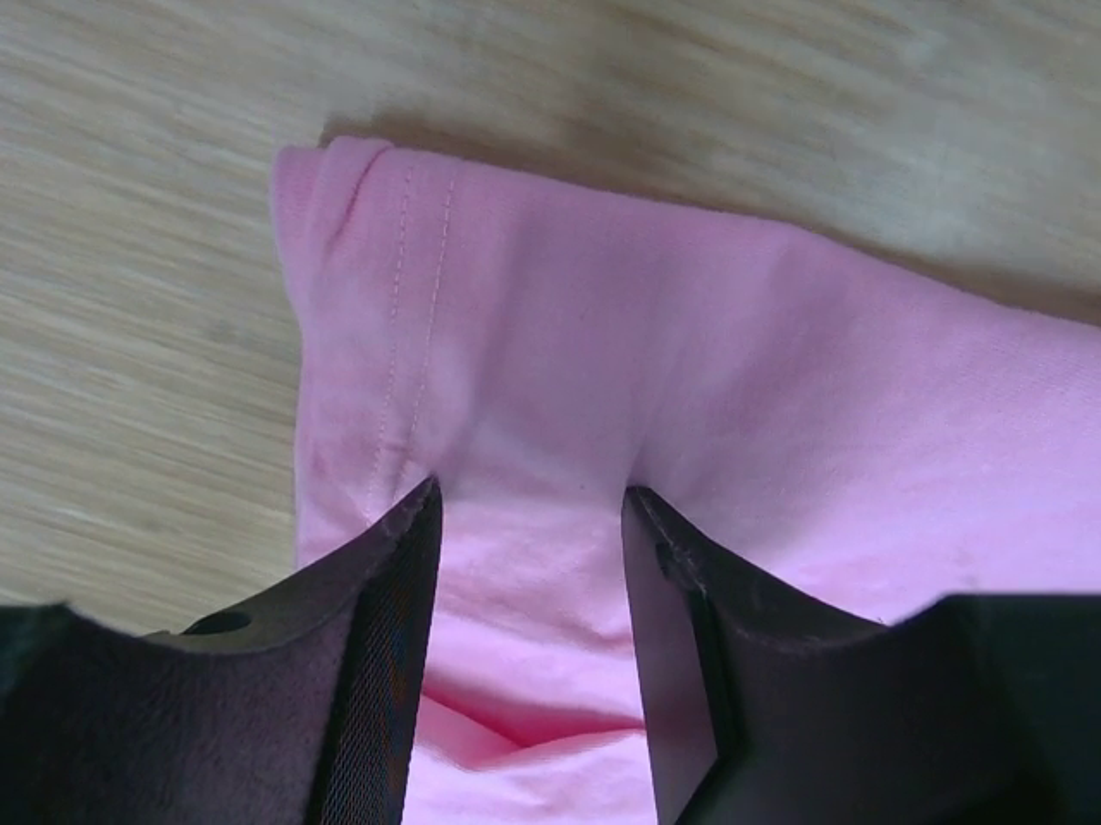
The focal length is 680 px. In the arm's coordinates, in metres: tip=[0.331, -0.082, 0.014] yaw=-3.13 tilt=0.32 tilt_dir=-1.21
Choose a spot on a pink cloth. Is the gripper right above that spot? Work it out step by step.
Pink cloth: pixel (878, 430)
Where the gripper would land: (538, 490)
Error right in the image ~ 0.066 m
Error up in the image ~ 0.024 m
Image right, in the arm's axes = (cos(yaw), sin(yaw)) = (cos(-3.13), sin(-3.13)) = (-1.000, -0.012)
Image up, in the arm's axes = (-sin(yaw), cos(yaw)) = (0.012, -1.000)
Move = error right * image right + error up * image up = 0.066 * (-1.000, -0.012) + 0.024 * (0.012, -1.000) = (-0.066, -0.025) m
Target = tip + move = (0.331, -0.082) + (-0.066, -0.025) = (0.265, -0.107) m
Distance to move = sqrt((-0.066)**2 + (-0.025)**2) = 0.071 m
Lined up (within 0.02 m)? 0.071 >= 0.02, so no
